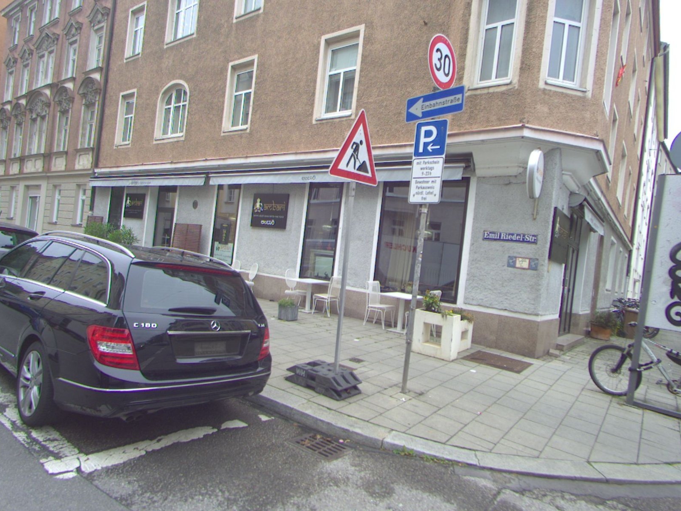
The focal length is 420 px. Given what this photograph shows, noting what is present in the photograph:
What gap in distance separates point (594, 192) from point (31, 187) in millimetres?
26871

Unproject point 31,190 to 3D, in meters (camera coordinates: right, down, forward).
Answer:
(-16.93, -3.38, 23.60)

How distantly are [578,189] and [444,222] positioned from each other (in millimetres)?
5669

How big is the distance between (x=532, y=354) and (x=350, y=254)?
14.6 feet

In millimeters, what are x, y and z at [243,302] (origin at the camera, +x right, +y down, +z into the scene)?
(-866, 405, 3778)

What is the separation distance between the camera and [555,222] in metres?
7.45

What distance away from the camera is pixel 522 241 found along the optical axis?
763cm

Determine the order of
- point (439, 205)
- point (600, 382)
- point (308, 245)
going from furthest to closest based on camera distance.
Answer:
point (308, 245) > point (600, 382) > point (439, 205)

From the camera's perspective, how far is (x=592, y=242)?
11.5 metres

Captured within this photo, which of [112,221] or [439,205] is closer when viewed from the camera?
[439,205]

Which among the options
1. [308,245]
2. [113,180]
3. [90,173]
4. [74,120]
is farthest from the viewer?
[74,120]

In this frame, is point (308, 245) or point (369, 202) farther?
point (308, 245)

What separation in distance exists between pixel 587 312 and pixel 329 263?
7.57 m

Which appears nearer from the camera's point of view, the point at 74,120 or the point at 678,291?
the point at 678,291

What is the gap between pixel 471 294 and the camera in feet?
26.7

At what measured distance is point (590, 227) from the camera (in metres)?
10.9

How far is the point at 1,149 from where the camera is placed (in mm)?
26756

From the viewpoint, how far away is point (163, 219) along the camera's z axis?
16.2 meters

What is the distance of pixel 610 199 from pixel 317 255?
32.6 ft

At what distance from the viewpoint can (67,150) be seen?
20.4 m

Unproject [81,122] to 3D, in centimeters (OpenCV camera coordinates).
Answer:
(-1183, -584, 1970)

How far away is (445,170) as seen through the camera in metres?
4.77

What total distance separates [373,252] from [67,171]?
56.6 ft
